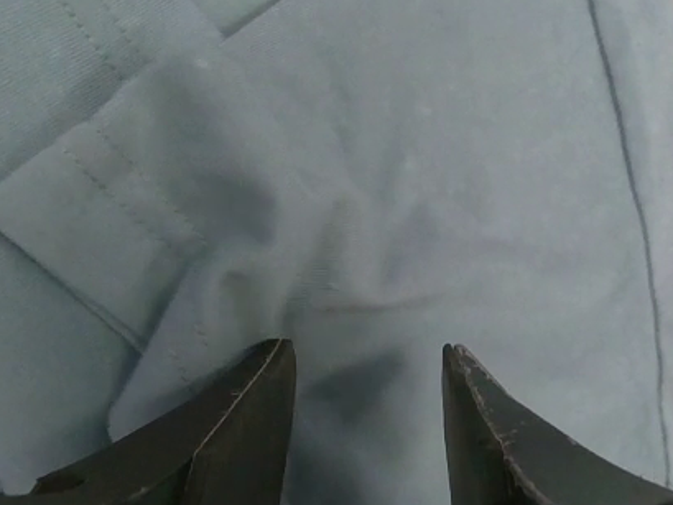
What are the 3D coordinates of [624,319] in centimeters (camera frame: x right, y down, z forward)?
(9.6, 2.3, 20.5)

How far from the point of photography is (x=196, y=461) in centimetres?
8.1

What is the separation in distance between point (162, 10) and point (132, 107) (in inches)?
0.95

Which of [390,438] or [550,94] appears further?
[550,94]

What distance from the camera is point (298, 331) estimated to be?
0.157 metres

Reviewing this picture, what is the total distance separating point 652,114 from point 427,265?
0.347ft

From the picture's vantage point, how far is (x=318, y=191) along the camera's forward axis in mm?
156

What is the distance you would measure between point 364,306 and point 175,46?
7.5 cm

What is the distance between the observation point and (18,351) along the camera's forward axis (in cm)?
13.5

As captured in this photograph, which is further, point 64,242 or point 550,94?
point 550,94

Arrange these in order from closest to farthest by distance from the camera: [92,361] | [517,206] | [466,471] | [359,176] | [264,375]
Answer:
[466,471]
[264,375]
[92,361]
[359,176]
[517,206]

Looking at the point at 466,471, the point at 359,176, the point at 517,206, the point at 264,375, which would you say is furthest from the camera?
the point at 517,206

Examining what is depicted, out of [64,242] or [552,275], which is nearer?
[64,242]

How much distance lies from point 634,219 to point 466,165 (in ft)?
0.233

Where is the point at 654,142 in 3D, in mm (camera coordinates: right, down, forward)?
(109, -38, 210)

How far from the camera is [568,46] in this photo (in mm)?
195

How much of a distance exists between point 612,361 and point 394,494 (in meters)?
0.089

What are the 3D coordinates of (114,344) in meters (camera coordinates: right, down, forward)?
(-0.047, 0.020, 0.142)

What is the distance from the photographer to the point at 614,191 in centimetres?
20.3

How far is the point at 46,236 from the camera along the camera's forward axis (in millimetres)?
135

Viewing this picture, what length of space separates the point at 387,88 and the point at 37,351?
102 mm

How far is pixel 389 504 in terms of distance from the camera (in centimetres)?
16.5

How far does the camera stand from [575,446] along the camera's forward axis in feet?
0.276
